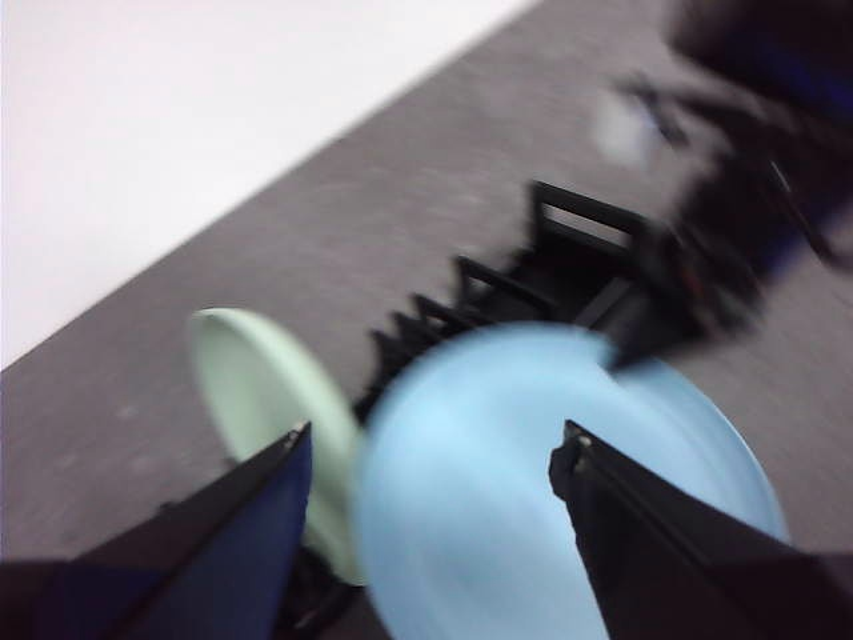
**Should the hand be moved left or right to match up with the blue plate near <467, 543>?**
Right

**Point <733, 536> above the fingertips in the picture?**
No

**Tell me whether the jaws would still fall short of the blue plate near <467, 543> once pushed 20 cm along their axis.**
No

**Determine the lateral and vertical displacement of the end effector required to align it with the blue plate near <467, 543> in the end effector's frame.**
Right: 1.2 cm; down: 9.9 cm

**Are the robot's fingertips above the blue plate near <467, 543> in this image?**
Yes

